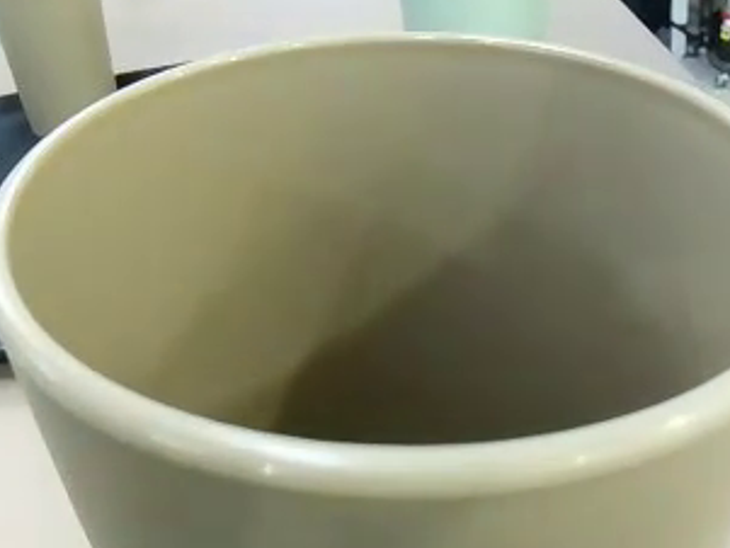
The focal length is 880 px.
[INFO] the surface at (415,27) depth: 17.0 in
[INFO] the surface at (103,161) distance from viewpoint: 4.1 in
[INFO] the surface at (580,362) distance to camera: 4.9 in
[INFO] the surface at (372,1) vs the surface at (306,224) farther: the surface at (372,1)
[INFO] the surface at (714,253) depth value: 3.9 in
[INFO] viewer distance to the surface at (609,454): 2.3 in
